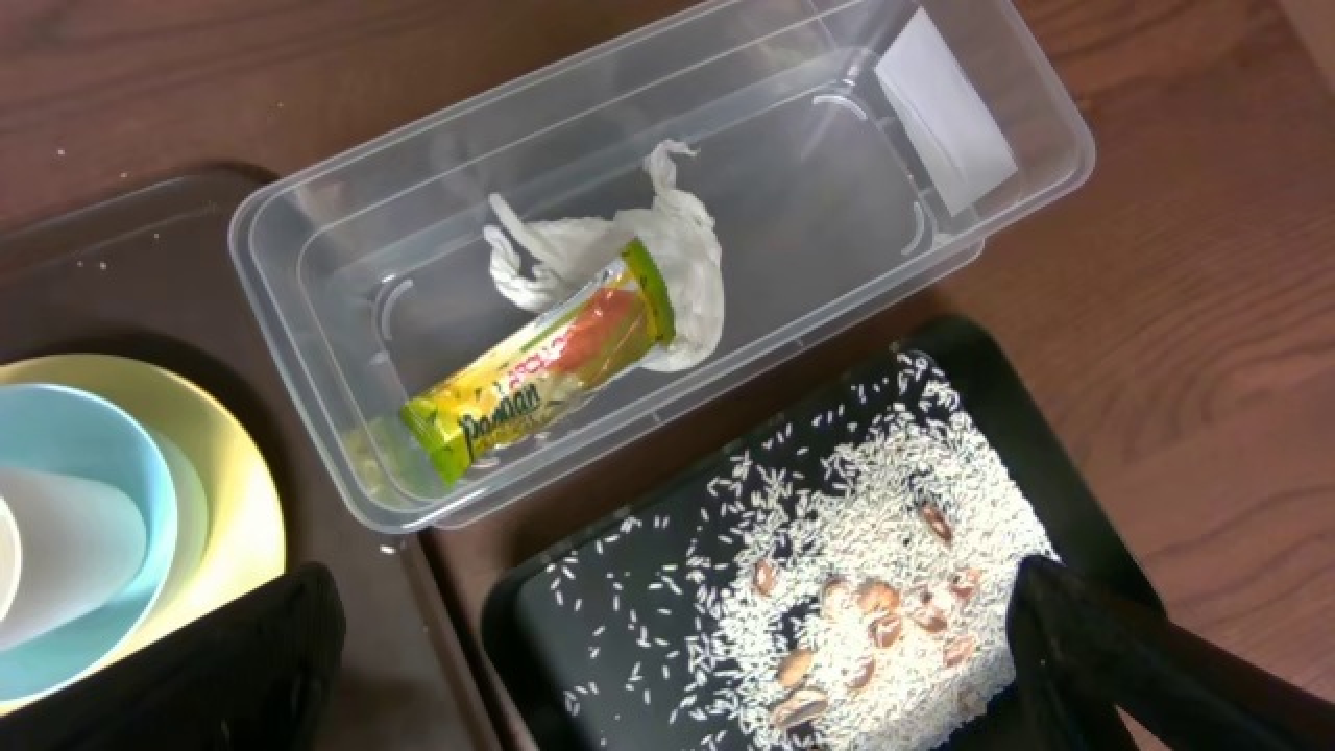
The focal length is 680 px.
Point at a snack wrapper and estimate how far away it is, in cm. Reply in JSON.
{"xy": [526, 384], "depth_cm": 30.9}
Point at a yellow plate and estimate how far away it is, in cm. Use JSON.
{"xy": [155, 395], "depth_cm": 29.9}
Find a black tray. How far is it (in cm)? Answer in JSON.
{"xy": [530, 639], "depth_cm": 31.6}
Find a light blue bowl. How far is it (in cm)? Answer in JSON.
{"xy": [67, 430], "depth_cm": 26.7}
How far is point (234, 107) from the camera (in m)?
0.350
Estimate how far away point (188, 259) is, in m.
0.331
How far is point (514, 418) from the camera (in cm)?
31.0
